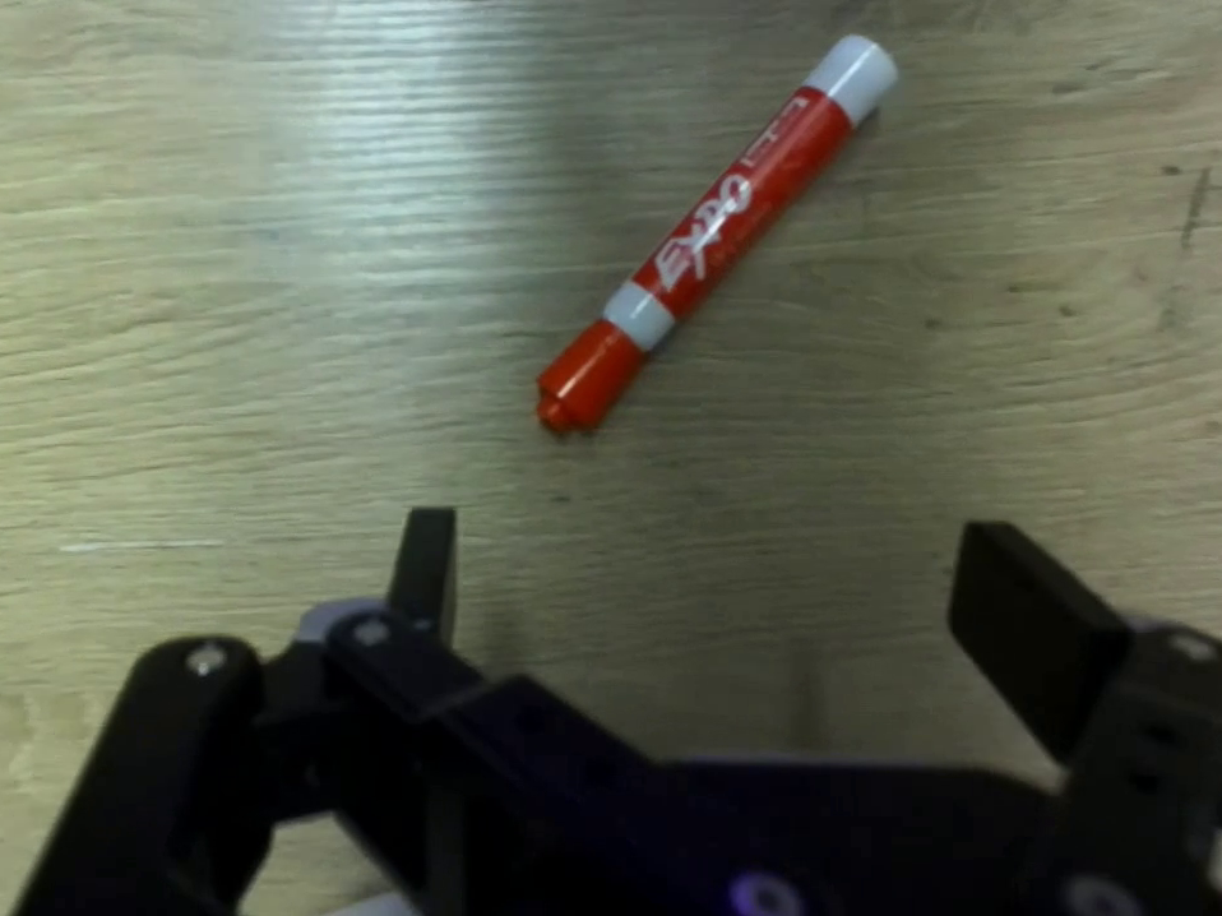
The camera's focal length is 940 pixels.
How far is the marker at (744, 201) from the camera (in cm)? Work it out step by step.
Real size ≈ 12.1 cm
Opposite edges: (546, 426), (880, 47)
Size in the image = √((880 - 546)² + (426 - 47)²) = 505 px
Depth = focal length × real size / size in the image = 940 × 12.1 / 505 = 22.5 cm
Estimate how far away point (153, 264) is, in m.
0.24
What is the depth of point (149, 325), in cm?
24.5
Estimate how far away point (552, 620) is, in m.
0.25
